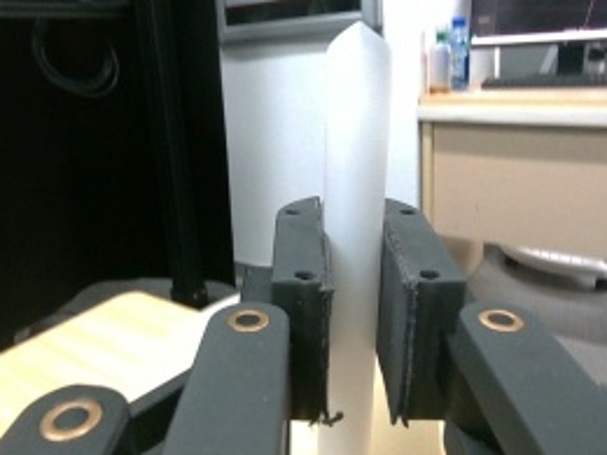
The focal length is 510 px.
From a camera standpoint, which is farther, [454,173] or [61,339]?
[454,173]

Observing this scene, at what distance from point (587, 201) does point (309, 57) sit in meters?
0.891

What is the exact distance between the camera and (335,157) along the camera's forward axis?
90mm

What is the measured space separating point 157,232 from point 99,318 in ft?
4.081

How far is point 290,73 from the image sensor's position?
1.627 metres

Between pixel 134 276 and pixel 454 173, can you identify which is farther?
pixel 134 276

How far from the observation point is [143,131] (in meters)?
1.701

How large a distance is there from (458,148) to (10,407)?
4.027 ft

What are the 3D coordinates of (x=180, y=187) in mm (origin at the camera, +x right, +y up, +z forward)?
(-406, 133, 1681)

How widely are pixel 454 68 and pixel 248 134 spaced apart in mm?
728

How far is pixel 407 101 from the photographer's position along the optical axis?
4.725 feet

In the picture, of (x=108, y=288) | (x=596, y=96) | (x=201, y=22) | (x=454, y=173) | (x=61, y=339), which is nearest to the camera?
(x=61, y=339)

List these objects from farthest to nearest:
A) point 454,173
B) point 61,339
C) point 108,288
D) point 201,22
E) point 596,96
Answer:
point 108,288, point 201,22, point 454,173, point 596,96, point 61,339

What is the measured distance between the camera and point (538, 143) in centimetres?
127.7

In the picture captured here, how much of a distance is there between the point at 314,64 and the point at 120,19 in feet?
1.996

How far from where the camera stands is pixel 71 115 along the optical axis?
1.504 meters

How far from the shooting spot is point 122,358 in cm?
53.6

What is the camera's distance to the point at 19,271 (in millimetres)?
1477

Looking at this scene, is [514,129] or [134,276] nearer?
[514,129]

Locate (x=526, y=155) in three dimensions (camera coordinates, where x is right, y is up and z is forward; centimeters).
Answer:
(57.7, 18.8, 130.4)

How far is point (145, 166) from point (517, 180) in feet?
3.863

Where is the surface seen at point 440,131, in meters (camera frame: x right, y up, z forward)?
(0.385, 0.270, 1.419)

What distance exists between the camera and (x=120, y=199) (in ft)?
5.544
